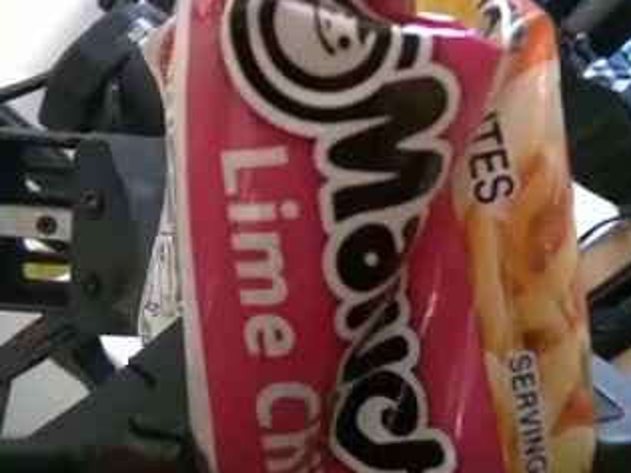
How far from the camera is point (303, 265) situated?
62mm

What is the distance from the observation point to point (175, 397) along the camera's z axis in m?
0.07

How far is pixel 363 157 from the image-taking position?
61mm

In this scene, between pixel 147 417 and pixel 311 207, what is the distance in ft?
0.08

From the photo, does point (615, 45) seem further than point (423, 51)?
Yes

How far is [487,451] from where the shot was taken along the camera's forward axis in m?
0.07

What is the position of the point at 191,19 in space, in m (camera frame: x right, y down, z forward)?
(-0.012, -0.021, 0.062)

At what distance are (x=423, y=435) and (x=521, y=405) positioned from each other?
0.01 meters

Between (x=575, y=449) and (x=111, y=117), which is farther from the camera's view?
(x=111, y=117)

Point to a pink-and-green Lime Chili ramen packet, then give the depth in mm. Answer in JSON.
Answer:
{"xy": [373, 237], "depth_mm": 62}

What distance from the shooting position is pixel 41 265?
0.21 m

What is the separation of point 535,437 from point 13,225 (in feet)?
0.61

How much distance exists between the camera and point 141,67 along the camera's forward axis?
262 millimetres

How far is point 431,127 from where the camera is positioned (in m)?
0.06

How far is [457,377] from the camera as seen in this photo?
6.5cm

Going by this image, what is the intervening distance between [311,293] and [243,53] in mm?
23

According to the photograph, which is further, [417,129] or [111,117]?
[111,117]

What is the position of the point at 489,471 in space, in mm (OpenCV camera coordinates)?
(17, 23, 65)
